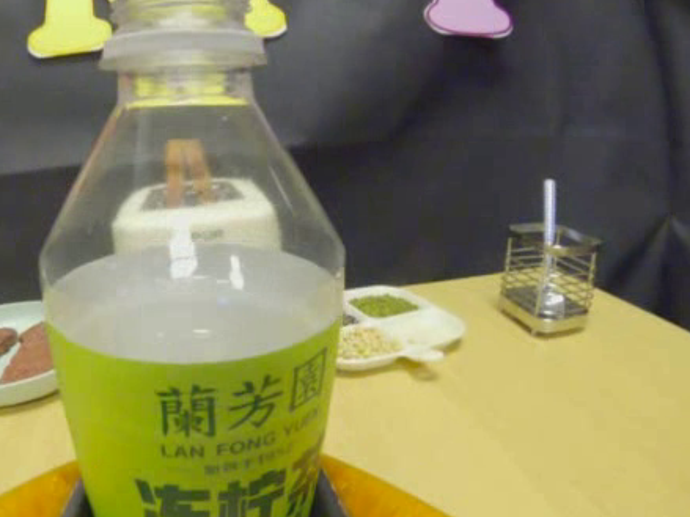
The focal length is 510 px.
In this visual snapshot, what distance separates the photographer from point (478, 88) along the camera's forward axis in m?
0.696

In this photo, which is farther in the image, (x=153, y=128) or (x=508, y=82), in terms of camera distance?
(x=508, y=82)

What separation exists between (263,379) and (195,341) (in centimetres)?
1.5

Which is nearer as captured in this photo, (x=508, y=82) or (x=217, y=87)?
(x=217, y=87)

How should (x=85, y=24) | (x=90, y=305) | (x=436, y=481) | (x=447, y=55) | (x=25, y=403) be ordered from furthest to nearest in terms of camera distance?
(x=447, y=55) > (x=85, y=24) > (x=25, y=403) > (x=436, y=481) > (x=90, y=305)

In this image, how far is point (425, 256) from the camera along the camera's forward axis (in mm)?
720

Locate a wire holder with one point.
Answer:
(547, 274)

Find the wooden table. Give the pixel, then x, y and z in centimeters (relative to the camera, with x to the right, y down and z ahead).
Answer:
(601, 459), at (19.3, 15.4, 29.5)

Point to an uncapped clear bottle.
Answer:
[192,381]

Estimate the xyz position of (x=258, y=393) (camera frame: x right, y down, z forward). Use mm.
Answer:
(-15, 28, 87)

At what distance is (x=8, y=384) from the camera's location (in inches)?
12.34

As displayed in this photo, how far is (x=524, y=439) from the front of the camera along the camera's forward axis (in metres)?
0.328

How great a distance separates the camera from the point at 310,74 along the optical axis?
605 millimetres

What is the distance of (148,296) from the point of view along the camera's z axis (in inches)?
3.20

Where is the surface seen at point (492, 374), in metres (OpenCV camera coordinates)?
(0.136, 0.114, 0.425)

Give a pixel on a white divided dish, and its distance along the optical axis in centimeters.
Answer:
(398,321), 49.0 centimeters

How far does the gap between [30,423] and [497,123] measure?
72.7 cm

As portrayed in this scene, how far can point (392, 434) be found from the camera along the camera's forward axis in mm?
336

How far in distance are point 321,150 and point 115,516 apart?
0.585m

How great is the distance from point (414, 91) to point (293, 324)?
0.641 meters

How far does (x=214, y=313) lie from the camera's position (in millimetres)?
84
